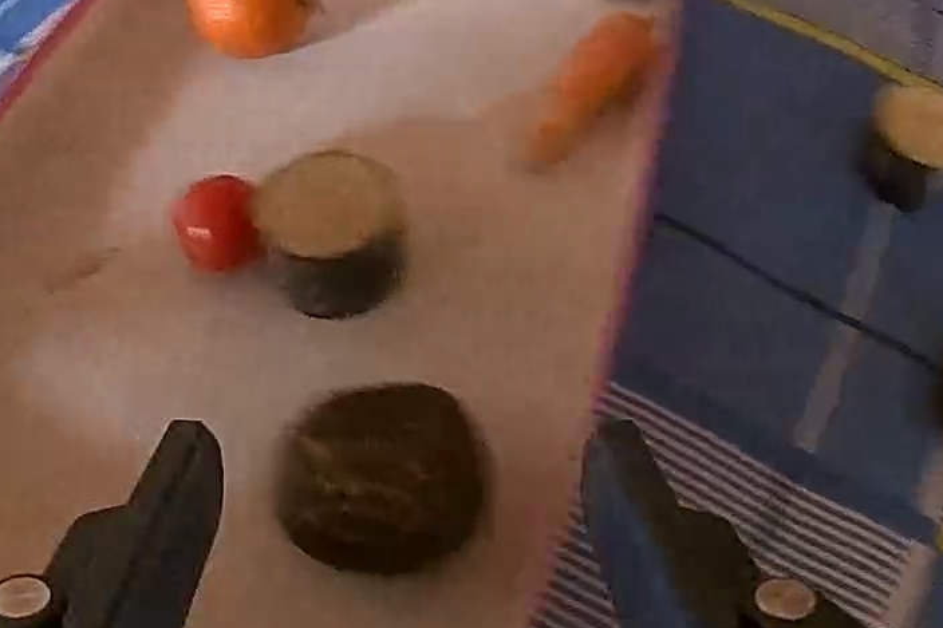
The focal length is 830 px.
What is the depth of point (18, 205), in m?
0.242
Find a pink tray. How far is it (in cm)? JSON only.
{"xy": [27, 336], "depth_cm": 21.2}
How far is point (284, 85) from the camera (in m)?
0.261
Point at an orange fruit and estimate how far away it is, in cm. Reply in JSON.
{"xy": [251, 4], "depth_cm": 24.5}
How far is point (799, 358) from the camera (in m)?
0.194
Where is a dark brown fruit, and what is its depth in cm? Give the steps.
Position in the image: (385, 469)
Opposite edges: (279, 479), (485, 479)
Size in pixels = 485 - 279 = 206 px
Actual size: about 4.2 cm
Depth = focal length * actual size / size in pixels = 830 * 4.2 / 206 = 16.9 cm
